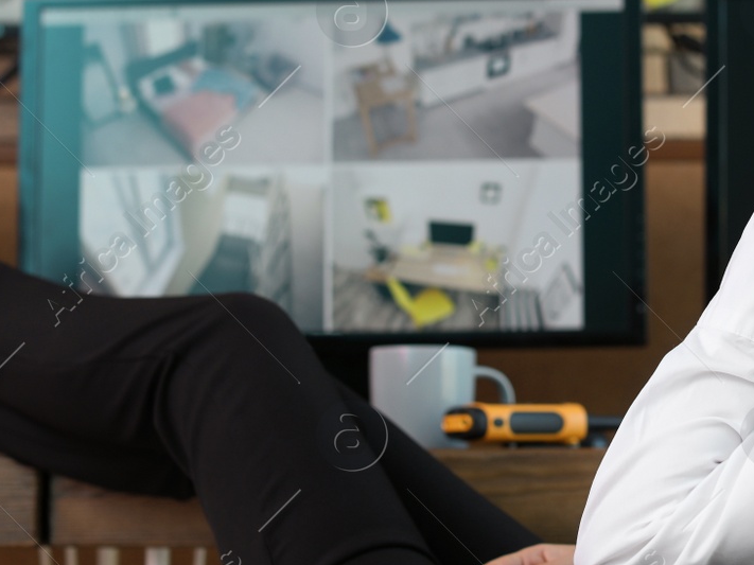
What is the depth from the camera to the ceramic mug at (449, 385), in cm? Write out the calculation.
Edge pixels: (370, 396), (515, 396)
True size parallel to the image plane ≈ 15.7 cm
Size in pixels = 515 − 370 = 145 px
Focal length ≈ 1280 px
Depth = focal length × true size ÷ size in pixels = 1280 × 15.7 ÷ 145 = 138.6 cm
